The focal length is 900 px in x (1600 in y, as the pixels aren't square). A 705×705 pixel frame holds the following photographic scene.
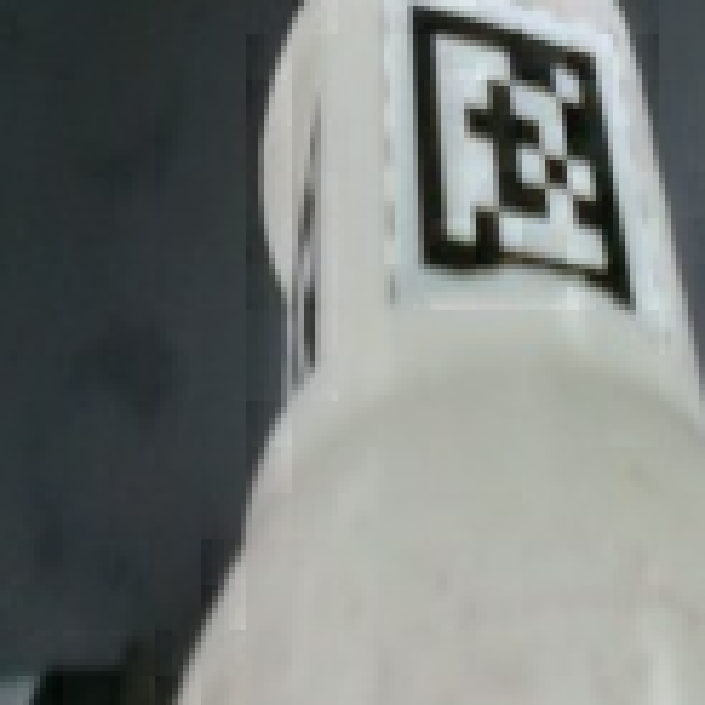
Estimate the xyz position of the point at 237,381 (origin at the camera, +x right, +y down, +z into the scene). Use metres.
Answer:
(-0.028, 0.004, 0.231)

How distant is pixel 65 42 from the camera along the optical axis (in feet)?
0.757

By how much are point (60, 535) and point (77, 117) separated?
0.058 m

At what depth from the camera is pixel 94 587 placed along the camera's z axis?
22.9 centimetres

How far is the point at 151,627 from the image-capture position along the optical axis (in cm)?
22.9

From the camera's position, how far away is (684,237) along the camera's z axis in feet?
0.769

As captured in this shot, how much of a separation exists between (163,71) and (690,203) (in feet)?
0.456

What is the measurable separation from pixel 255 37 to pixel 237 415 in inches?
2.13

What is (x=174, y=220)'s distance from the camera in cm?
23.1

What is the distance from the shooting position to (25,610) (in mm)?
229

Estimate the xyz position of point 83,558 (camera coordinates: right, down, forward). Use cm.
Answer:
(-6.5, 2.8, 22.9)

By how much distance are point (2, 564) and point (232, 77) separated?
0.281 feet

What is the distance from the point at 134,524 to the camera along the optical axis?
23.0 cm

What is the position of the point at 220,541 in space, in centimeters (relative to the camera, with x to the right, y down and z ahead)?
(-3.2, 2.6, 23.0)

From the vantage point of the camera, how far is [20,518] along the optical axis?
229 mm

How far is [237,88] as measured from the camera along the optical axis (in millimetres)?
232
